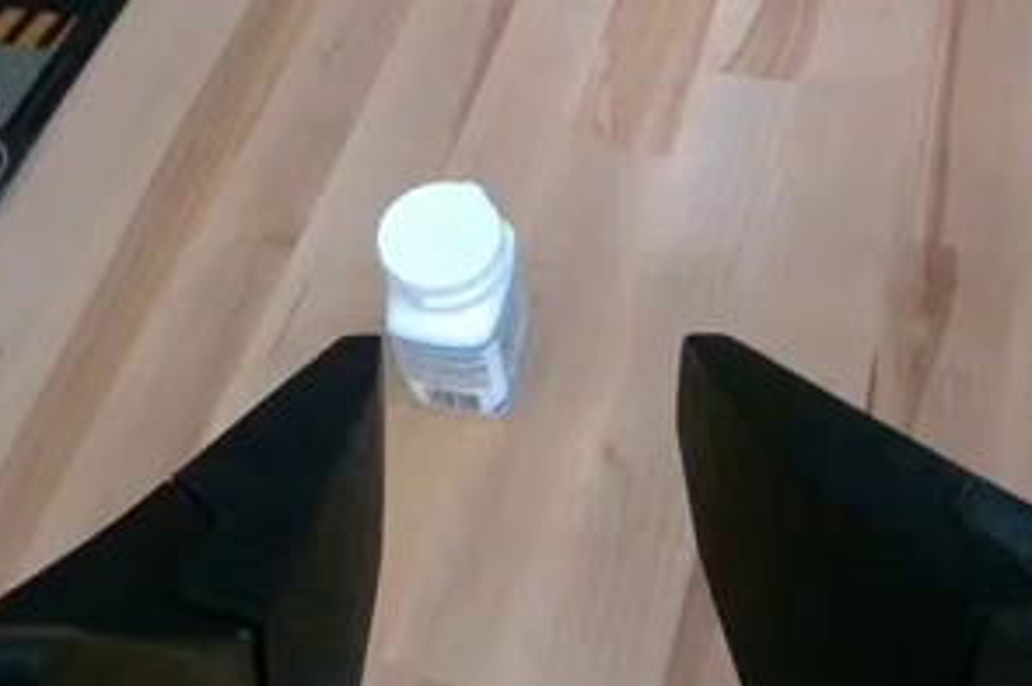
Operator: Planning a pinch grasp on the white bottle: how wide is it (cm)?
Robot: 4.2 cm.
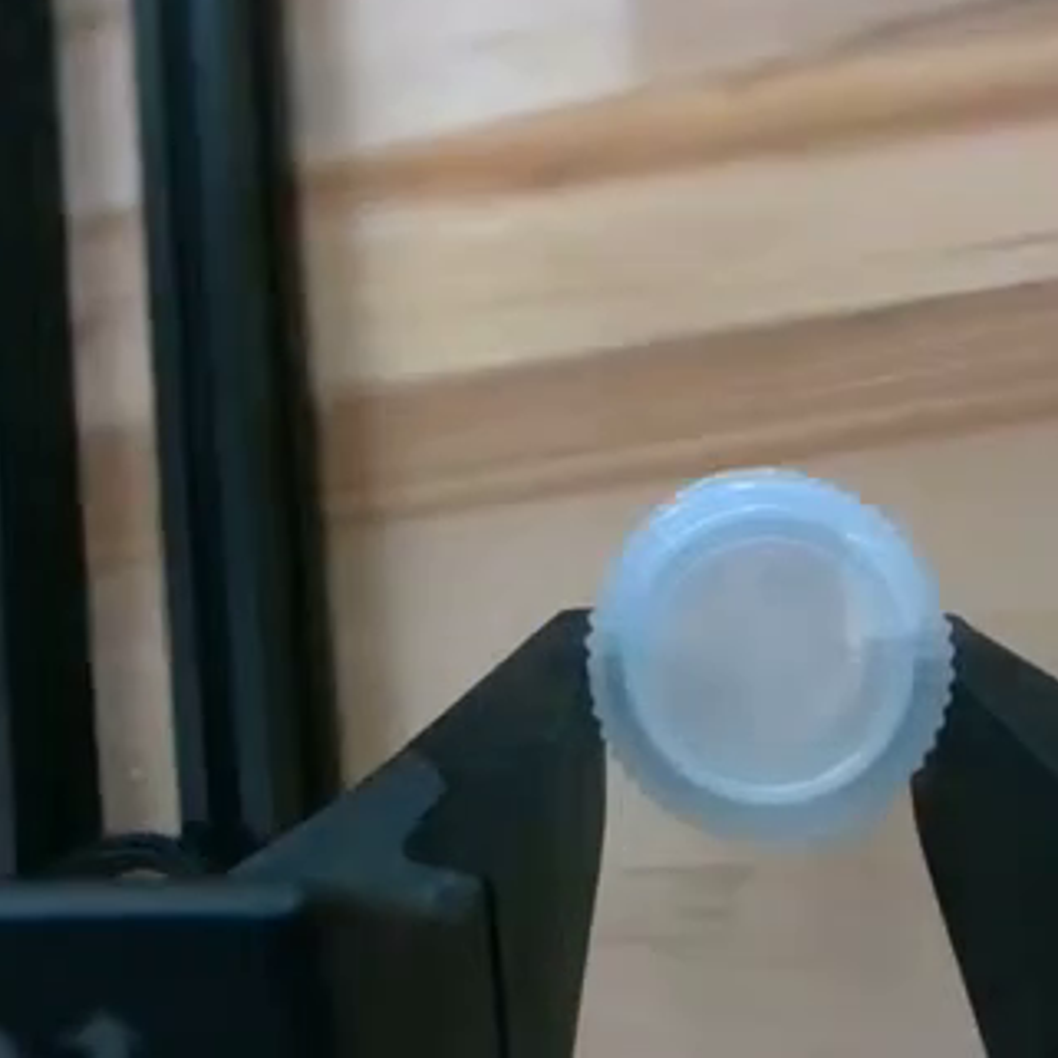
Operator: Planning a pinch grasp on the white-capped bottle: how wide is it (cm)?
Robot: 2.9 cm.
